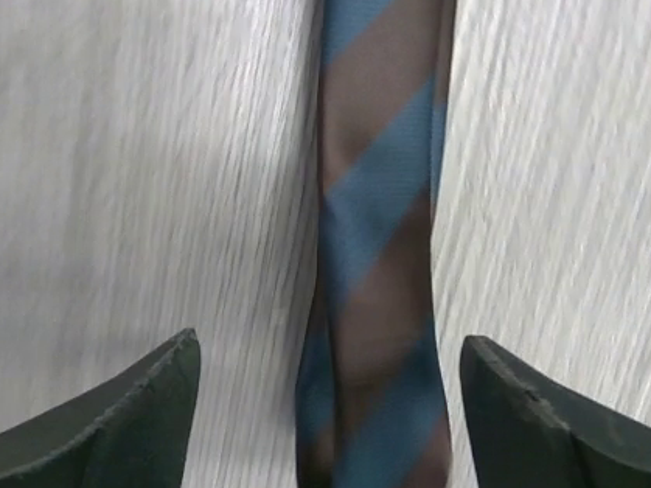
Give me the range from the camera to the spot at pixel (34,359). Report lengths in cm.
Approximately 17.5 cm.

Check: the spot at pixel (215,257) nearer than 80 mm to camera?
No.

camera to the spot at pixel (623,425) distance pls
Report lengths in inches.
I'd say 3.4 in.

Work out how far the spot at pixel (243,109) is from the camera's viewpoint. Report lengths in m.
The spot at pixel (243,109) sits about 0.172 m away.

